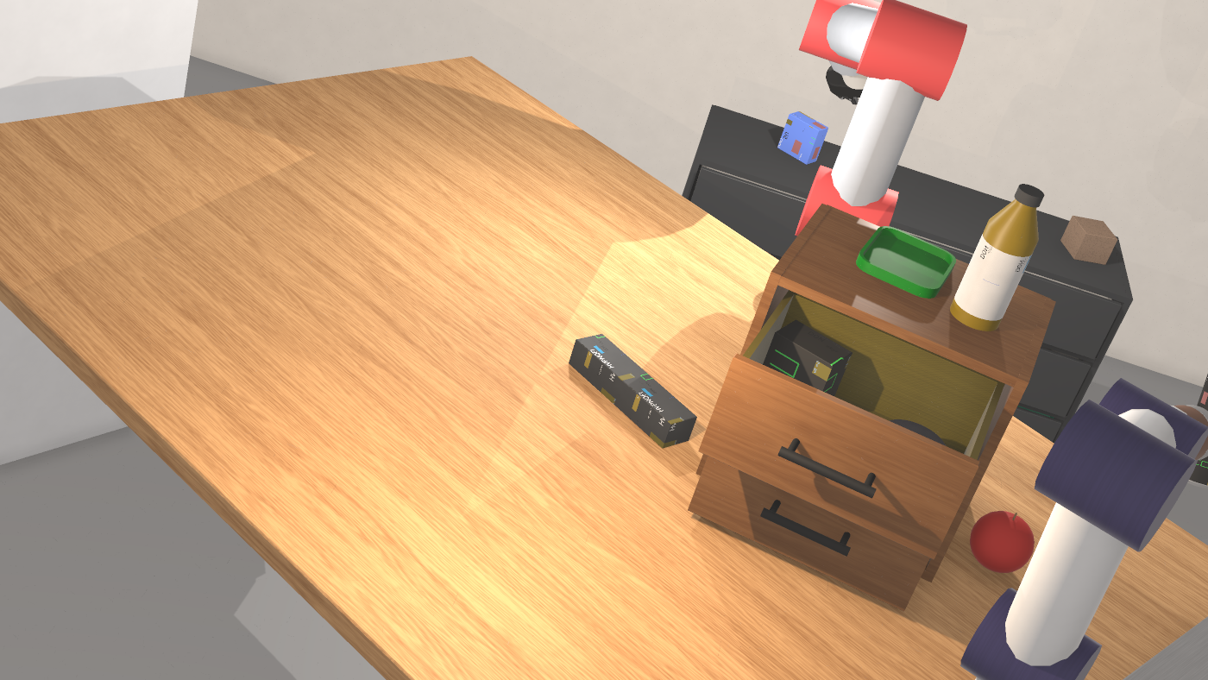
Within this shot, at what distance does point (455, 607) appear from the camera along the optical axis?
1.705 meters

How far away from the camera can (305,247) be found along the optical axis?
2.230m

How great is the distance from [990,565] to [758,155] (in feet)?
4.865

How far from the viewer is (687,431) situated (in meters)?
2.067

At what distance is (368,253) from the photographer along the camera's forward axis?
2.261m

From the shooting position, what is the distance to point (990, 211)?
11.156 ft

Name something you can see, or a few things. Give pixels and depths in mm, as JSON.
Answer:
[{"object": "tray", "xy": [906, 261], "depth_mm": 1989}, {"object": "box", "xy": [632, 390], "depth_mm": 2075}]

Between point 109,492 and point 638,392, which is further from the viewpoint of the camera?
point 109,492

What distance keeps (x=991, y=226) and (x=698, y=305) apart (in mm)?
621

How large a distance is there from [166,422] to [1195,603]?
1.288 meters

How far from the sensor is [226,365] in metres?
1.954

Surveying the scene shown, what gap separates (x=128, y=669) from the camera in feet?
8.921

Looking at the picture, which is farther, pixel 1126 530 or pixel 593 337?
pixel 593 337

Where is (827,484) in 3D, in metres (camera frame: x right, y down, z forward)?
(0.238, 0.153, 1.742)

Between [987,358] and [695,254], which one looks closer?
[987,358]

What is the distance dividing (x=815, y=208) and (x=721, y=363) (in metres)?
0.268

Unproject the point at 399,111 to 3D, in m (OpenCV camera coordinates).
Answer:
(-0.332, -0.371, 2.666)

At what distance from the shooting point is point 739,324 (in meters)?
2.375
